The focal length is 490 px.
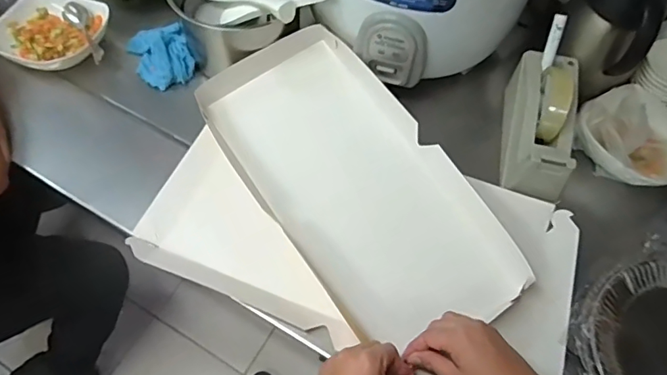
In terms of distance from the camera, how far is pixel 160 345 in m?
1.351

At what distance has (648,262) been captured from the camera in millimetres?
592

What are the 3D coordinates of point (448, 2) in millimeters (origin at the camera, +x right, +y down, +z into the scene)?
(141, -228, 602)

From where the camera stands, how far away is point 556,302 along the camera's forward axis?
1.923 feet

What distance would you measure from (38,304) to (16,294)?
2.04 inches

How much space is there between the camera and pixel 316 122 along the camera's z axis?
26.91 inches

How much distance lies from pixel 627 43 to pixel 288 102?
46.0 cm

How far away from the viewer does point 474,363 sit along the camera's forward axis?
458mm

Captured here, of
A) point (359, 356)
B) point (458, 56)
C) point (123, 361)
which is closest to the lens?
point (359, 356)

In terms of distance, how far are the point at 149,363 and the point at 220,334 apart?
0.639ft

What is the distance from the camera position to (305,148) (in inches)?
26.54

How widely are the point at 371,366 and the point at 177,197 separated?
338 mm

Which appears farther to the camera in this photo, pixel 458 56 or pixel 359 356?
pixel 458 56

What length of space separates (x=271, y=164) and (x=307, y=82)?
0.438ft

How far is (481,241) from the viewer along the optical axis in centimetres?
60.7

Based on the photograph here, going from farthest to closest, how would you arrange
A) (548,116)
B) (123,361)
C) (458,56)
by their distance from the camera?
(123,361) > (458,56) > (548,116)

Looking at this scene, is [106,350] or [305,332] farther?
[106,350]

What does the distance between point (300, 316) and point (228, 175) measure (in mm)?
198

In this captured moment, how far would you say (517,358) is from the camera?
0.471m

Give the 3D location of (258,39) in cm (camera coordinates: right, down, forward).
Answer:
(-10.7, -21.1, 69.9)

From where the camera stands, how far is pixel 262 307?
0.575m

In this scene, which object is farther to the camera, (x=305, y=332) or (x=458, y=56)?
(x=458, y=56)

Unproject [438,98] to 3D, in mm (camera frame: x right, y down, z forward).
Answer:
(171, -146, 800)
